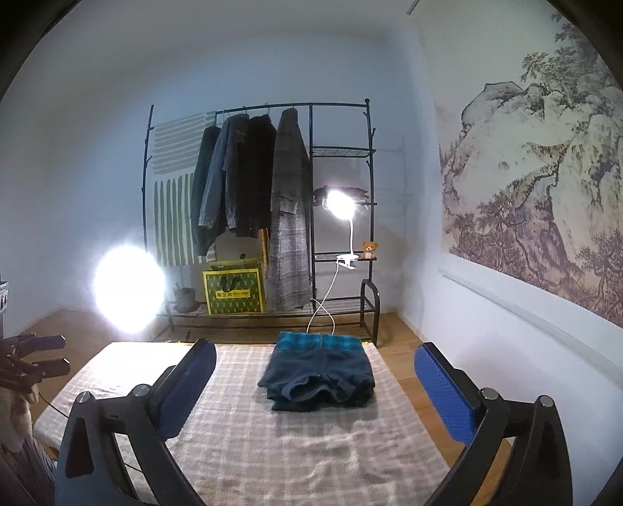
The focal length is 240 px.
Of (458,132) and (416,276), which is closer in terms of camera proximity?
(458,132)

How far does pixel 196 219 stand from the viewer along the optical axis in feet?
3.23

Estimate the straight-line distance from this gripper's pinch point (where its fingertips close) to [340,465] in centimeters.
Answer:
41.7

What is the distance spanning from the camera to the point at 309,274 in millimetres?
1245

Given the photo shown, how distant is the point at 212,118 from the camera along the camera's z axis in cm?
109.0

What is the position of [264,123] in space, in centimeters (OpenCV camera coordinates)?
(-22.7, -70.6, 98.8)

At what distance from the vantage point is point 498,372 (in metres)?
0.69

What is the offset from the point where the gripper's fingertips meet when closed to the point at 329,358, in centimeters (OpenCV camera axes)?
(5.2, 21.9, 53.2)

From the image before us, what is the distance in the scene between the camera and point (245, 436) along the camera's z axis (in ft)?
1.42

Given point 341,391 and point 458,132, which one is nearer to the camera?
point 341,391

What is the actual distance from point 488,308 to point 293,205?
980 millimetres

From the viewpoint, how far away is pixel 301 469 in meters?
0.35

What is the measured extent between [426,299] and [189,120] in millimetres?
1806

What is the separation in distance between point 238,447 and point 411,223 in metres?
1.56

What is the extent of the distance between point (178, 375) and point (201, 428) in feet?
1.78

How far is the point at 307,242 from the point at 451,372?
112.8 cm

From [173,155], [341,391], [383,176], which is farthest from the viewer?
[383,176]

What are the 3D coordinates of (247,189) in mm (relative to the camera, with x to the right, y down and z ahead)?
(-286, -361, 1003)

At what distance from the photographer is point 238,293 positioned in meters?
1.30

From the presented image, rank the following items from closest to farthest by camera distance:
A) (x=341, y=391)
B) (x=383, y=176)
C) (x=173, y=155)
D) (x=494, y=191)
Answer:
(x=341, y=391)
(x=494, y=191)
(x=173, y=155)
(x=383, y=176)

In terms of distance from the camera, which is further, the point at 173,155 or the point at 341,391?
the point at 173,155

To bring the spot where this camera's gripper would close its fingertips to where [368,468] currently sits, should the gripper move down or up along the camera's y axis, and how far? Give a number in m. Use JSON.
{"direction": "down", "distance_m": 0.350}

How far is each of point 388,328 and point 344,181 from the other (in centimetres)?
102.6

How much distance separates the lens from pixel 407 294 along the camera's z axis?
1.63m

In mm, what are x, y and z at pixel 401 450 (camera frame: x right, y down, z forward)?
(189, 378, 374)

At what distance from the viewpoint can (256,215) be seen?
3.493 ft

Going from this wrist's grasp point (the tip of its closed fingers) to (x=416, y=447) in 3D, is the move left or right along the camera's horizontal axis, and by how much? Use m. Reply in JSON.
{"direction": "right", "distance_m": 0.223}
